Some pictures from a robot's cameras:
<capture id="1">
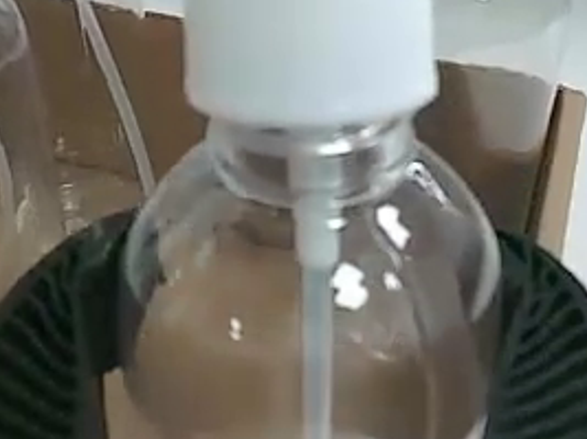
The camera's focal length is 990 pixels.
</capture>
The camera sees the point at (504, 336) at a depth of 11.5 cm.
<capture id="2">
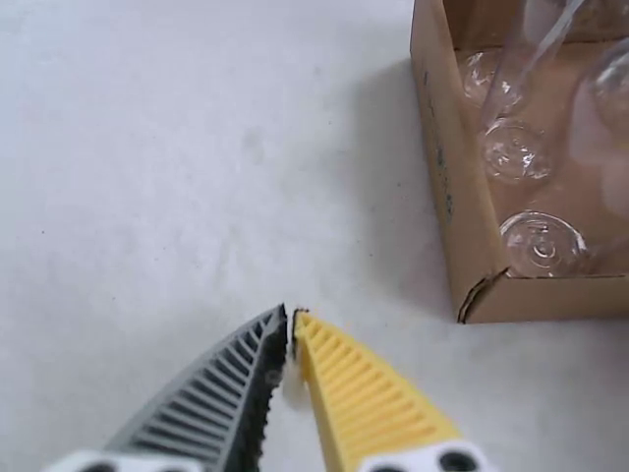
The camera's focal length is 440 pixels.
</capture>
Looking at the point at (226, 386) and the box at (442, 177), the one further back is the box at (442, 177).
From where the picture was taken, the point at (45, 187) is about 21.6 cm away.
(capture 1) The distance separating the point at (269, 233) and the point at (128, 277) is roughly 2.3 cm.
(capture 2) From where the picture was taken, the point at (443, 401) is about 15.6 cm away.
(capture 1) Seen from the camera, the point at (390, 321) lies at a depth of 10.9 cm.
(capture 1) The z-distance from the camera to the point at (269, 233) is 10.7 cm.
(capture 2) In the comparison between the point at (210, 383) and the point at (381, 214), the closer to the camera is the point at (210, 383).
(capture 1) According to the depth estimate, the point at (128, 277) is 12.1 cm from the camera.
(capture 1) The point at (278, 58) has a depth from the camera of 9.5 cm.
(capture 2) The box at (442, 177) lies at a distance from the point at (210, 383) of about 12.2 cm.
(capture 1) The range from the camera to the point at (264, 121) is 9.8 cm.
